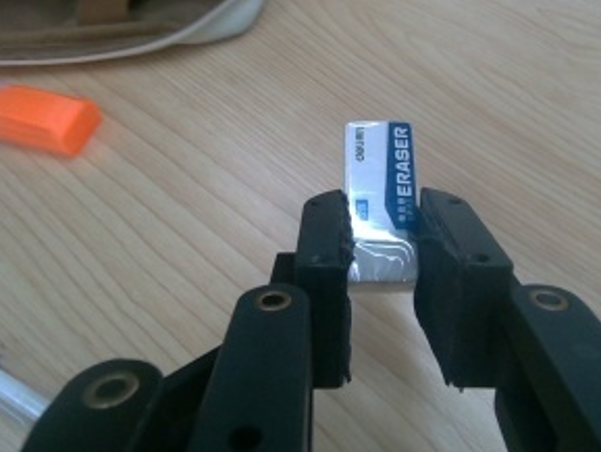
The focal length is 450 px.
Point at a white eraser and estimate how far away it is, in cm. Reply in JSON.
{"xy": [381, 173], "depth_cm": 9.5}
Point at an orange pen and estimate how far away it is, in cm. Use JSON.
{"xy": [25, 115], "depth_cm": 17.9}
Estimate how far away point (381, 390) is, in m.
0.134
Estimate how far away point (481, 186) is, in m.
0.164
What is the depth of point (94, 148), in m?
0.186
